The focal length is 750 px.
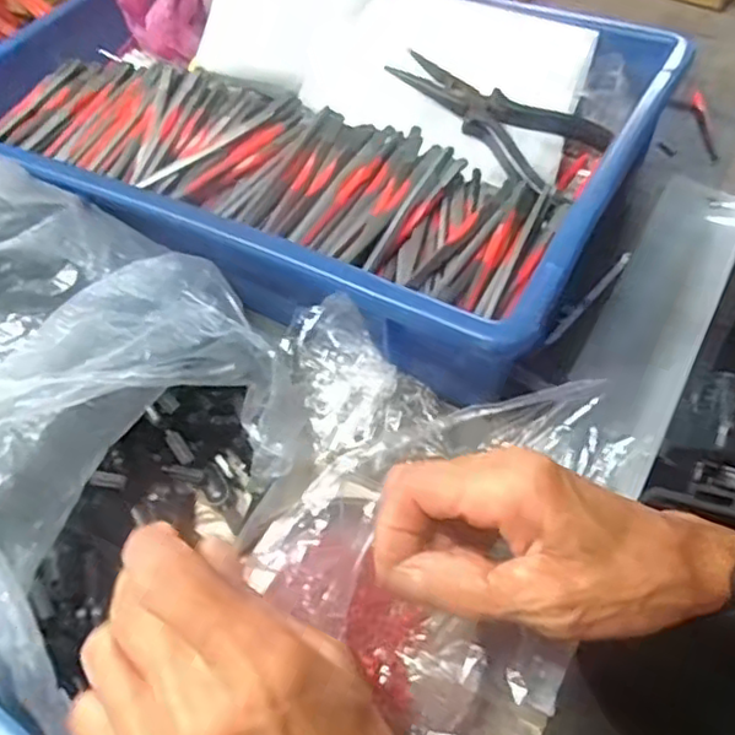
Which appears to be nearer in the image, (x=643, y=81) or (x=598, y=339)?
(x=598, y=339)

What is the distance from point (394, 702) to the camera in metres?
0.298

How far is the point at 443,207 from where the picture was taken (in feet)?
1.309

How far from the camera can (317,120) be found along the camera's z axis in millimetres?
429

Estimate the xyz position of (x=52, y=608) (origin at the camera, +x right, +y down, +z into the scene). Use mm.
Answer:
(-131, 99, 314)

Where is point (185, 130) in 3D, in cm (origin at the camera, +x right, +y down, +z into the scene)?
(-10.8, -14.1, 43.7)

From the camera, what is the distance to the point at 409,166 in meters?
0.403

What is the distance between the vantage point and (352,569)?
0.316 meters

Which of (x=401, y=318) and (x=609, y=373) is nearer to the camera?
(x=401, y=318)

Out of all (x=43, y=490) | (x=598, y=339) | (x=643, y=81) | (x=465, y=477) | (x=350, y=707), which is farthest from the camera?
(x=643, y=81)

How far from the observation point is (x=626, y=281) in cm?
42.8

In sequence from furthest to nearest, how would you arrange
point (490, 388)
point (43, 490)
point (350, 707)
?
point (490, 388), point (43, 490), point (350, 707)

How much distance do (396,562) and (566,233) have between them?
0.175 metres

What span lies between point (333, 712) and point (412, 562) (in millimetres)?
70

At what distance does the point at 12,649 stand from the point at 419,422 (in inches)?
7.54

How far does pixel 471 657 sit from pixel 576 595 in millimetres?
68

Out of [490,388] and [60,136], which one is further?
[60,136]

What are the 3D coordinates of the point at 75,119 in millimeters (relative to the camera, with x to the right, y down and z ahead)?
(-190, -162, 477)

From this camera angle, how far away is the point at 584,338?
0.405m

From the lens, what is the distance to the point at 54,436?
1.008ft

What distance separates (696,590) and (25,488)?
25.0cm

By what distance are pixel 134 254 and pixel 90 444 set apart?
0.103 metres

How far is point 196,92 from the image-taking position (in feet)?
1.486
